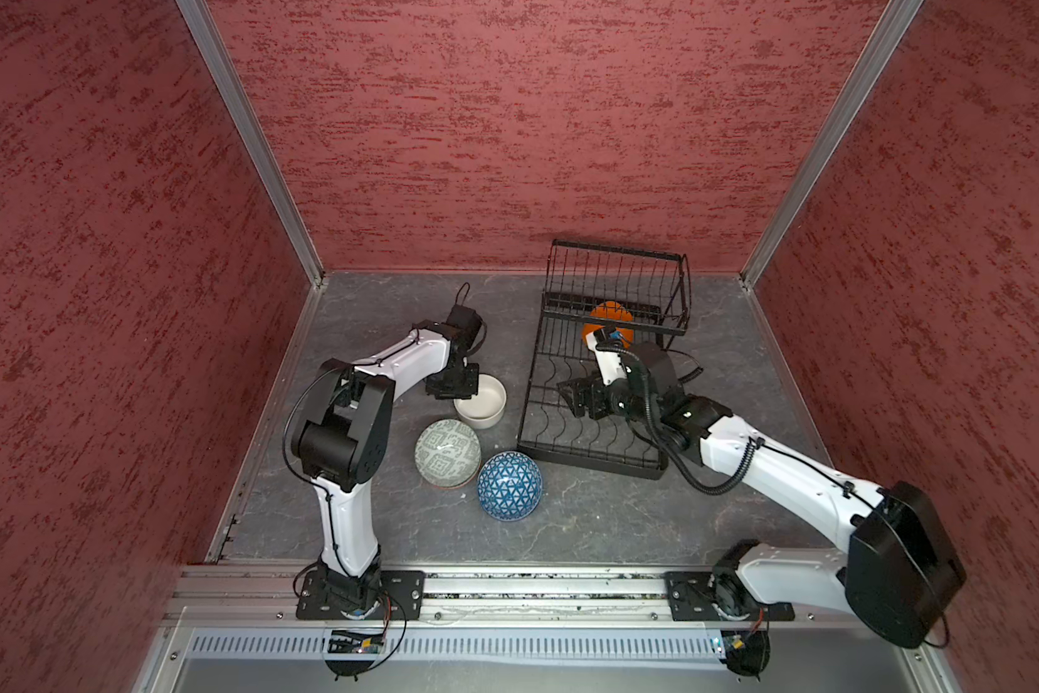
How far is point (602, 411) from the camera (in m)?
0.745
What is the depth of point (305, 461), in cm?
53.3
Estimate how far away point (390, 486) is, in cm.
87.1
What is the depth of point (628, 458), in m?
0.892
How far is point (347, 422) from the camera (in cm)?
53.7
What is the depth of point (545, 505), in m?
0.853
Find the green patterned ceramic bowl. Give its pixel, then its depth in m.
(449, 453), 0.870 m
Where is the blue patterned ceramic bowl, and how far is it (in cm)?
(510, 485), 84.5 cm
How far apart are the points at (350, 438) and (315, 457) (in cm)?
4.7
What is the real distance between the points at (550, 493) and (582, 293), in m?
0.501
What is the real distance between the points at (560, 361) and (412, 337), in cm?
44.4
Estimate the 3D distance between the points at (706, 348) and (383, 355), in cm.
80.5
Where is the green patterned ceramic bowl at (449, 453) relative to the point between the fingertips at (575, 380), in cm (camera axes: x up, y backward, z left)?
-14.4, -3.3, 23.8
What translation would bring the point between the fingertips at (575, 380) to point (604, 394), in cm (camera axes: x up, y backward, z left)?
-0.9, 10.0, -3.2
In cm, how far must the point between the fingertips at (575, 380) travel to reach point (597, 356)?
10.6
